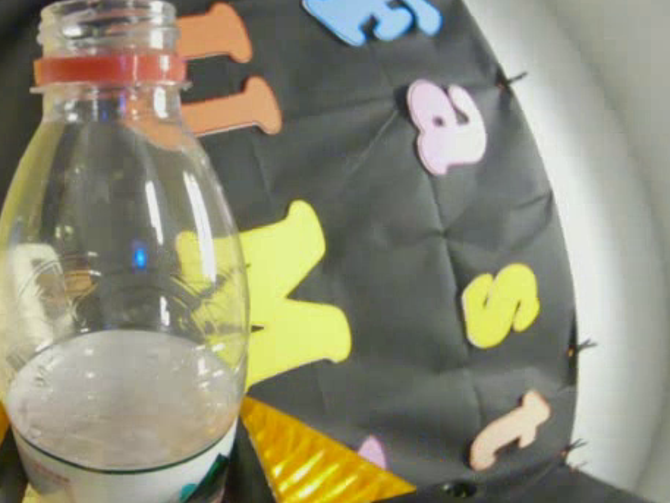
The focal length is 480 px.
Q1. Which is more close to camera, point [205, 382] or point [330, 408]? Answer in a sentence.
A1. Measured from the camera, the closer of point [205, 382] and point [330, 408] is point [205, 382].

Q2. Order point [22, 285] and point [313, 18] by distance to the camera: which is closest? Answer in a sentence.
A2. Of the two, point [22, 285] and point [313, 18], the one nearest the camera is point [22, 285].

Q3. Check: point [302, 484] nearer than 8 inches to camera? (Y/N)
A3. Y

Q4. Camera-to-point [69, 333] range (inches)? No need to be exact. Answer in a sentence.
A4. The distance from the camera to point [69, 333] comes out to 3 inches.

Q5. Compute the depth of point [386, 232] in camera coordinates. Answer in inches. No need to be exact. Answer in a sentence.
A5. The distance between the lens and point [386, 232] is 42 inches.

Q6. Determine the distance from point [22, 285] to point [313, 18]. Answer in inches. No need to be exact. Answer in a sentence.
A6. The estimated distance from point [313, 18] to point [22, 285] is 47 inches.

